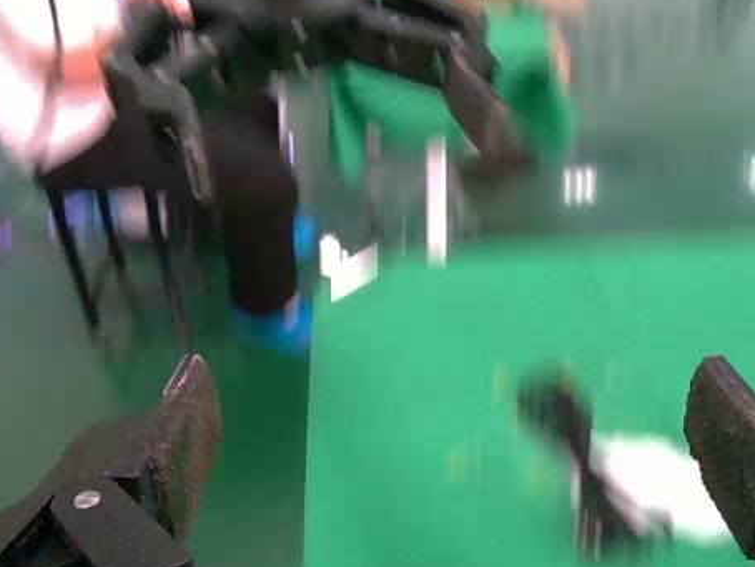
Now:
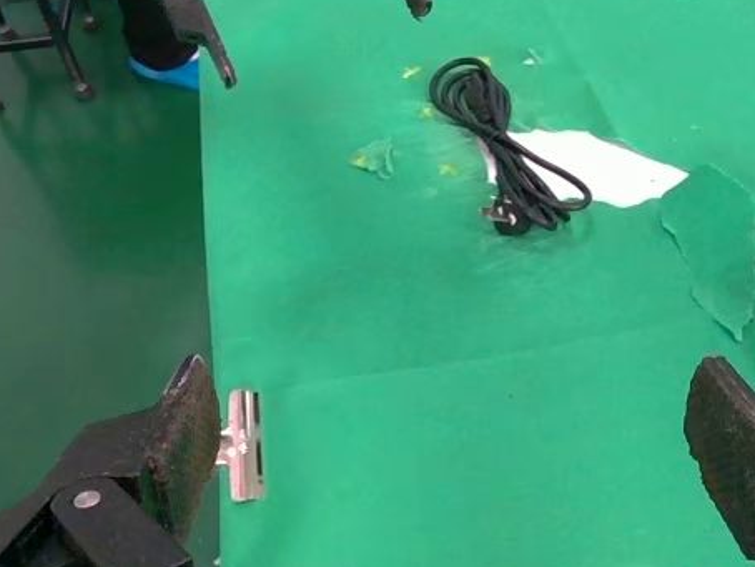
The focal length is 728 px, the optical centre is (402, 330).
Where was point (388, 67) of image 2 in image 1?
[479, 372]
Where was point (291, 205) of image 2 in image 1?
[384, 497]
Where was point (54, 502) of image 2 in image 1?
on the gripper
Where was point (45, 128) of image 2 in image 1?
[145, 368]
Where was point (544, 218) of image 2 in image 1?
[625, 534]
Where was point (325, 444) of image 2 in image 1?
out of view
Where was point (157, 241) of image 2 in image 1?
[231, 483]
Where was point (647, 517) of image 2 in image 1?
out of view
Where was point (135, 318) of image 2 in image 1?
[199, 560]
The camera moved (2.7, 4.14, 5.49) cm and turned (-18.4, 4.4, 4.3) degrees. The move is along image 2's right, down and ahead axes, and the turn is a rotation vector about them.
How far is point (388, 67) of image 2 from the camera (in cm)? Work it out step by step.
Same point in image 1: (479, 372)
Lens distortion: small
Corrected for the turn = (479, 372) rotated by (18.4, -4.4, -4.3) degrees = (418, 130)
Shift in y = 130 − 67 = 63 px
Pixels from centre = 130 − 330 = -200 px
Depth = (focal length × move down − pixels from centre × move ahead) ÷ shift = (728 × 4.14 − (-200) × 5.49) ÷ 63 = (3013.92 − (-1098)) ÷ 63 = 4111.92 ÷ 63 = 65.3 cm
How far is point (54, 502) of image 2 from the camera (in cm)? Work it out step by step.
Same point in image 1: it moves with the camera, so can't triangulate
Estimated depth ≈ 9.9 cm
